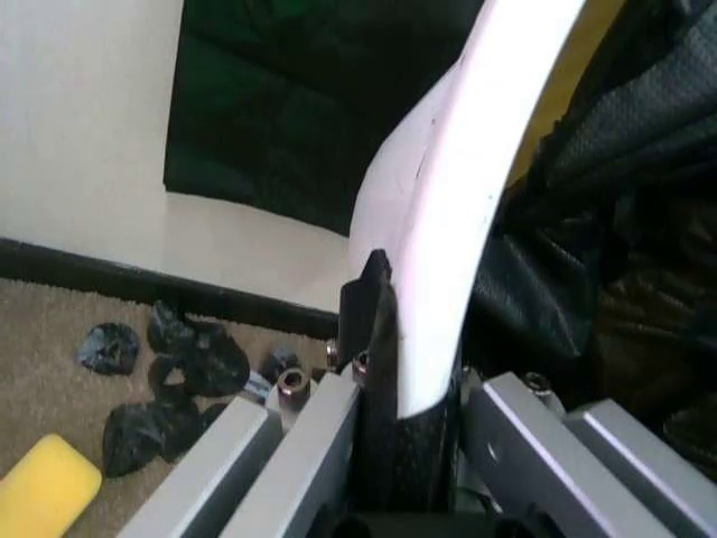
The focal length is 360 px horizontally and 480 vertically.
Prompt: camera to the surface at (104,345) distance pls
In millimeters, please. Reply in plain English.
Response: The surface at (104,345) sits 448mm from the camera.

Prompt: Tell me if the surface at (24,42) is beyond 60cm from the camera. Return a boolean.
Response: False

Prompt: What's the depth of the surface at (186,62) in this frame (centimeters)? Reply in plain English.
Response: Along the camera's viewing axis, the surface at (186,62) is 28.7cm out.

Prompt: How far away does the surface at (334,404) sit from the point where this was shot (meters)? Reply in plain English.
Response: The surface at (334,404) is at a depth of 0.081m.

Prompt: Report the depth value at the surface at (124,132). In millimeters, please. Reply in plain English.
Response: The surface at (124,132) lies at roughly 334mm from the camera.

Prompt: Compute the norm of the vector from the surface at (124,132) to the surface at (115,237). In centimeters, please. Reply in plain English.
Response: Measured point to point, the surface at (124,132) and the surface at (115,237) are 12.9cm apart.

